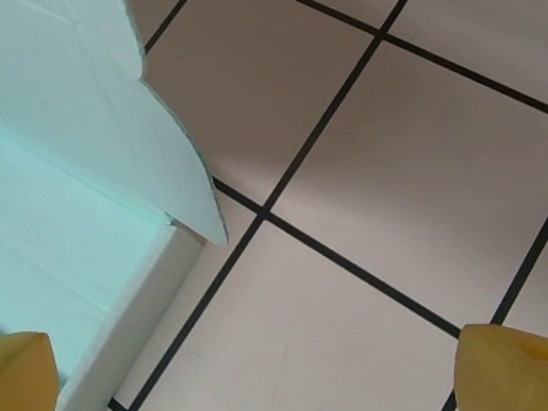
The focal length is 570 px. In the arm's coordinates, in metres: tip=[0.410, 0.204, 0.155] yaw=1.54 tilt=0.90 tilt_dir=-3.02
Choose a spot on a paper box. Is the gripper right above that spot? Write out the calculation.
Paper box: at (23, 196)
Going straight down, the gripper lands at: (320, 385)
Error right in the image ≈ -0.138 m
Error up in the image ≈ 0.088 m
Image right, in the arm's axes = (cos(yaw), sin(yaw)) = (cos(1.54), sin(1.54)) = (0.031, 1.000)
Image up, in the arm's axes = (-sin(yaw), cos(yaw)) = (-1.000, 0.031)
Move = error right · image right + error up · image up = -0.138 · (0.031, 1.000) + 0.088 · (-1.000, 0.031) = (-0.092, -0.135) m
Target = tip + move = (0.410, 0.204) + (-0.092, -0.135) = (0.318, 0.069) m
Length of the move = √((-0.092)² + (-0.135)²) = 0.163 m
Lined up (within 0.02 m)? 0.163 ≥ 0.02, so no
